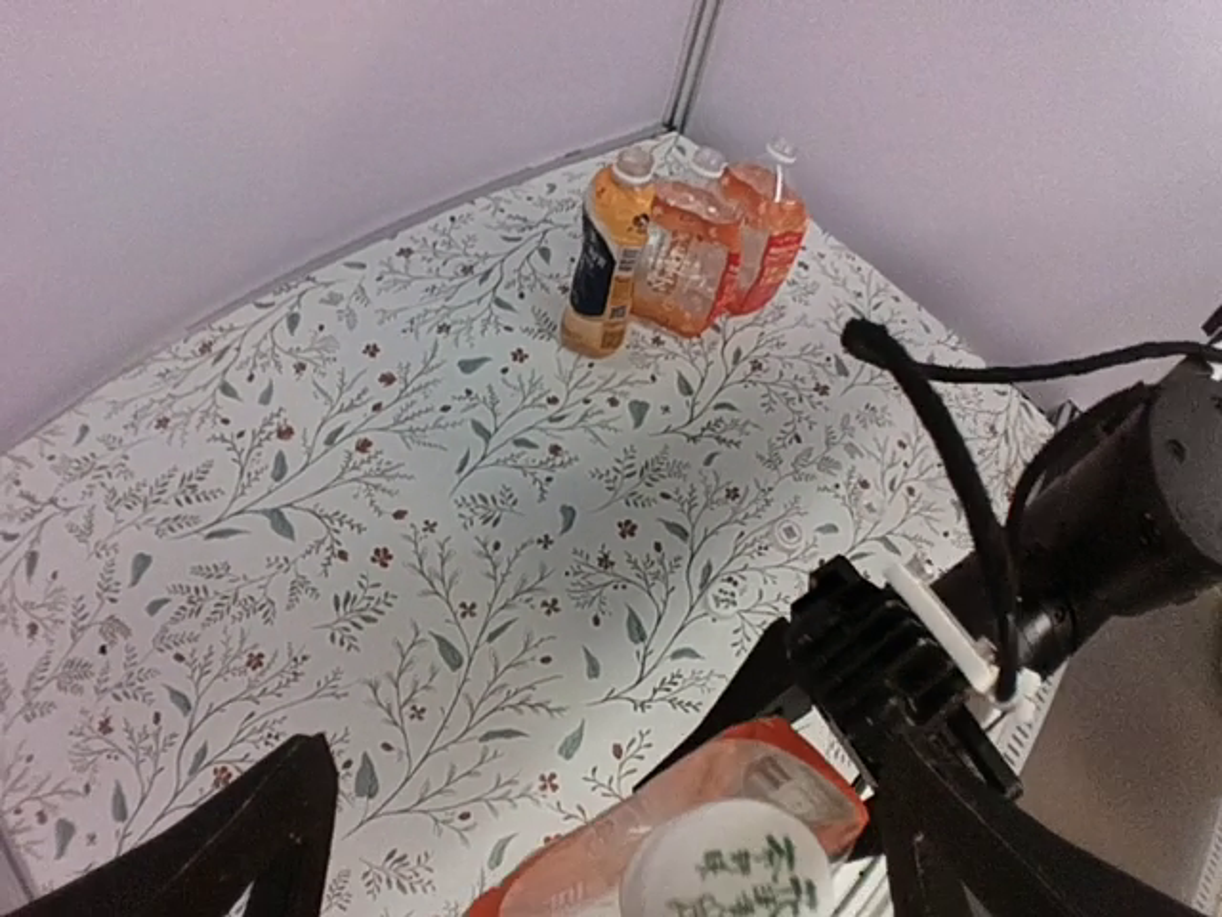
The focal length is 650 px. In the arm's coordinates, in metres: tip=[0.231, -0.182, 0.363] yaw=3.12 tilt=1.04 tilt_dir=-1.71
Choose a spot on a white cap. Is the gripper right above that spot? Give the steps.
White cap: at (736, 851)
Going straight down, the gripper lands at: (503, 818)
Gap right in the picture ≈ 0.017 m
Gap up in the picture ≈ -0.012 m
Picture right, in the arm's axes = (cos(yaw), sin(yaw)) = (cos(3.12), sin(3.12)) = (-1.000, 0.022)
Picture up, in the arm's axes = (-sin(yaw), cos(yaw)) = (-0.022, -1.000)
Move = gap right · picture right + gap up · picture up = 0.017 · (-1.000, 0.022) + (-0.012) · (-0.022, -1.000) = (-0.017, 0.012) m
Target = tip + move = (0.231, -0.182) + (-0.017, 0.012) = (0.214, -0.170) m
Distance to move = √((-0.017)² + 0.012²) = 0.021 m
Lined up (within 0.02 m)? 0.021 ≥ 0.02, so no
